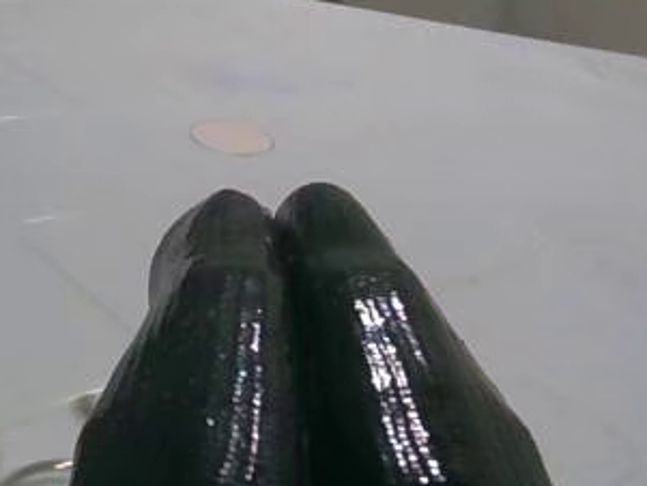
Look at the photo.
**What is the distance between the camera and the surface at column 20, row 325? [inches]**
around 12.2in

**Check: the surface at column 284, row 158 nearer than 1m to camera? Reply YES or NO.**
YES

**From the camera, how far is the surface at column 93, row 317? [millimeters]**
around 322mm

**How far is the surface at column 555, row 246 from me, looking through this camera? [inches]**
around 17.9in

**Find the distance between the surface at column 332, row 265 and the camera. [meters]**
around 0.078m

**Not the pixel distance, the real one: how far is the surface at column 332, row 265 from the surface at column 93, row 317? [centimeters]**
around 26.1cm

